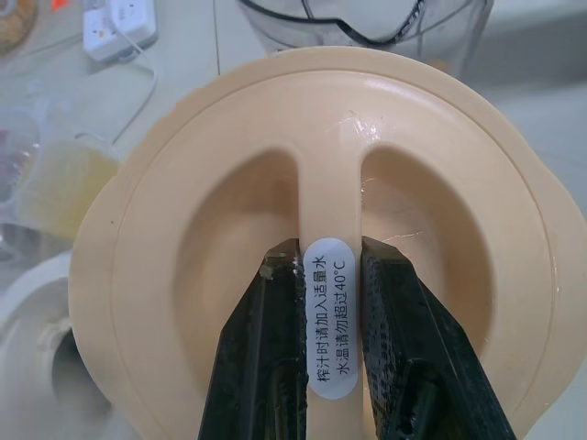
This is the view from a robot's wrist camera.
- distance the surface at (418, 110) and the surface at (24, 308)
In inches, please.
- approximately 7.9 inches
- Which one is closer to the lens, the surface at (290, 329) or the surface at (508, 329), in this image?
- the surface at (290, 329)
- Which is nearer in depth, the surface at (24, 308) or the surface at (418, 110)?
- the surface at (418, 110)
- So how far away from us is the surface at (448, 122) in this picture? In inches, please.
- approximately 4.1 inches
